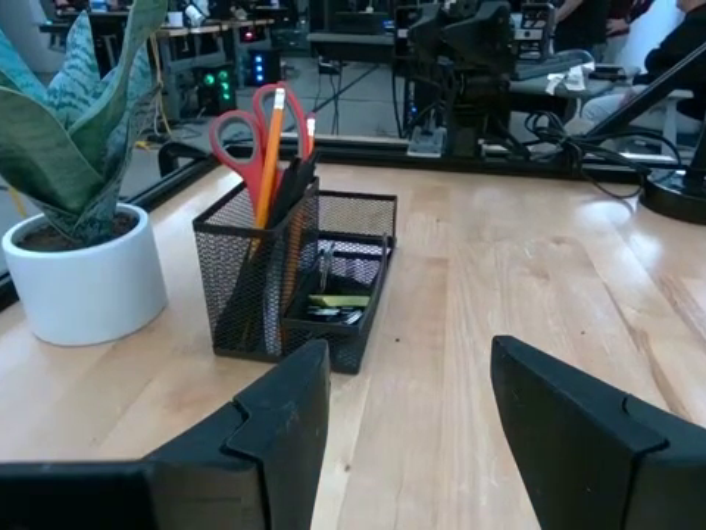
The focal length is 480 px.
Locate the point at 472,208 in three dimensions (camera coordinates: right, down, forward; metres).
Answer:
(0.150, -0.071, 0.592)

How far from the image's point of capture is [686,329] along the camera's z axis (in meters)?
0.368

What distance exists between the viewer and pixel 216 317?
323 millimetres

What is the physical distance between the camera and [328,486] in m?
0.247

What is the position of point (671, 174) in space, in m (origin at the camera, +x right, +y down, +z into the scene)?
(0.428, -0.122, 0.626)

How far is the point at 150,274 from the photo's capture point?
0.369 metres

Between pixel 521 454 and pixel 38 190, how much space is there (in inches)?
13.07

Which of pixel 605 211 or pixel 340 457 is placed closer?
pixel 340 457

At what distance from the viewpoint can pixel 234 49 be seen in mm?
5159

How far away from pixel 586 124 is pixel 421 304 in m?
0.474

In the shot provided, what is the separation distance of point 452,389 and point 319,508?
11.8 cm

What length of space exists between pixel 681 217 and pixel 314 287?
1.537 ft

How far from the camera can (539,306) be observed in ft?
1.300

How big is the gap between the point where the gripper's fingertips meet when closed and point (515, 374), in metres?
0.027

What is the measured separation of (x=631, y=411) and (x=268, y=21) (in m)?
5.762

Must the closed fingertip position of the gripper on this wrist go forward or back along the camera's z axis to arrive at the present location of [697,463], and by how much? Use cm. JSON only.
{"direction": "back", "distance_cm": 6.1}

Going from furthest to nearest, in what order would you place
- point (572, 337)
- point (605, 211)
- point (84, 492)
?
point (605, 211), point (572, 337), point (84, 492)

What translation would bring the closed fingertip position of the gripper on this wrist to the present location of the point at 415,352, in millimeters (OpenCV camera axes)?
(33, 43, 234)

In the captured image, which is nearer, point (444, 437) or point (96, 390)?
point (444, 437)

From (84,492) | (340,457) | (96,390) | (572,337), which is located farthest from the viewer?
(572,337)

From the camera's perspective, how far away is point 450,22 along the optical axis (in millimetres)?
529

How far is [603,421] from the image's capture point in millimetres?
64

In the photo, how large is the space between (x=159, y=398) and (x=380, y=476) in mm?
149

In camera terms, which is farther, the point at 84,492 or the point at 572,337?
the point at 572,337

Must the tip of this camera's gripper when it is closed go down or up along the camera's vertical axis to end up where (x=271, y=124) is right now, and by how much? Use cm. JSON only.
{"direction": "up", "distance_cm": 11.7}

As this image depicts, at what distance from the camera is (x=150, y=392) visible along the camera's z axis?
1.013 ft

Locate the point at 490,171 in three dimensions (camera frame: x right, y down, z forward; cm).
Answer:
(20.5, -13.9, 70.6)
